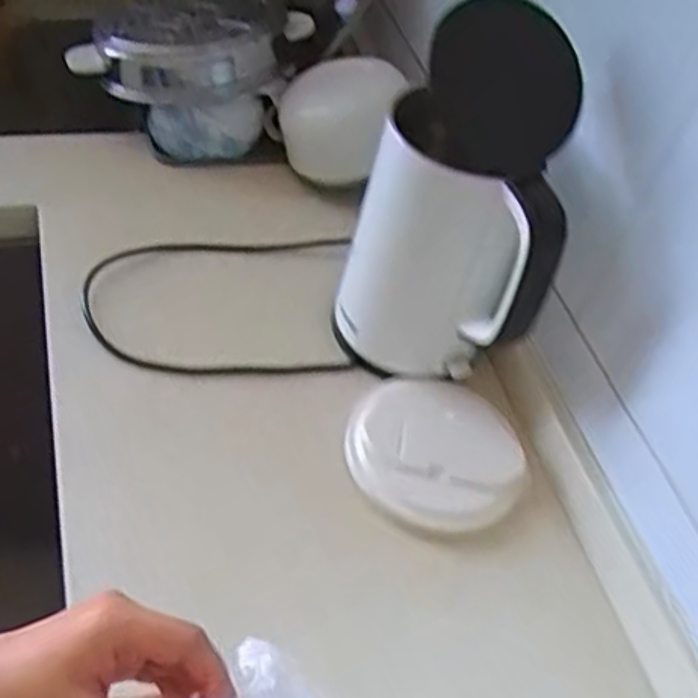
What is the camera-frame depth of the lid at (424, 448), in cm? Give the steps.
Edge pixels: (344, 457), (526, 457)
True size parallel to the image plane ~ 15.2 cm
Apparent size = 526 - 344 = 182 px
Focal length ~ 880 px
Depth = focal length * true size / apparent size = 880 * 15.2 / 182 = 73.5 cm
